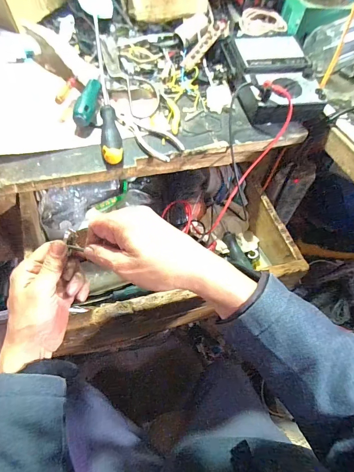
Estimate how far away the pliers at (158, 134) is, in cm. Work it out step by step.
Opposite edges: (117, 122), (184, 148)
True span across the line of sight: about 10.4 cm
Span in the image = sqrt((184 - 117)^2 + (148 - 122)^2) = 72 px
Focal length: about 300 px
Depth = focal length * true span / span in the image = 300 * 10.4 / 72 = 43.3 cm
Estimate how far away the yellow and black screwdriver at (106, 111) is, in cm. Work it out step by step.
Opposite edges: (97, 16), (105, 164)
True span across the line of sight: about 23.3 cm
Span in the image = sqrt((105 - 97)^2 + (164 - 16)^2) = 148 px
Depth = focal length * true span / span in the image = 300 * 23.3 / 148 = 47.2 cm
